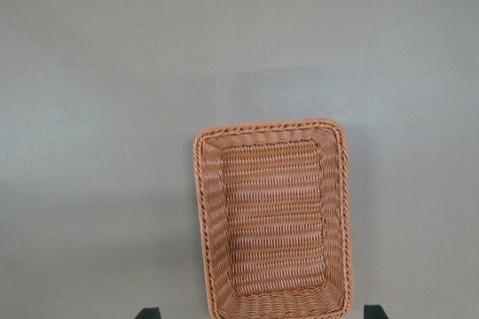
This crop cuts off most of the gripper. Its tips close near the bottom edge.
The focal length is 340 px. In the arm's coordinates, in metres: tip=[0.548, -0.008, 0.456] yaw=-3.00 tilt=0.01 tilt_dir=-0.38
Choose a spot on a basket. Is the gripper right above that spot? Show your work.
Basket: at (270, 179)
Going straight down, the gripper lands at: (279, 193)
Offset right in the picture ≈ -0.014 m
Offset up in the picture ≈ 0.025 m
Picture right, in the arm's axes = (cos(yaw), sin(yaw)) = (cos(-3.00), sin(-3.00)) = (-0.990, -0.141)
Picture up, in the arm's axes = (-sin(yaw), cos(yaw)) = (0.141, -0.990)
Move = offset right · picture right + offset up · picture up = -0.014 · (-0.990, -0.141) + 0.025 · (0.141, -0.990) = (0.017, -0.023) m
Goal = tip + move = (0.548, -0.008) + (0.017, -0.023) = (0.565, -0.031) m
Length of the move = √(0.017² + (-0.023)²) = 0.029 m
Lined up (within 0.02 m)? 0.029 ≥ 0.02, so no
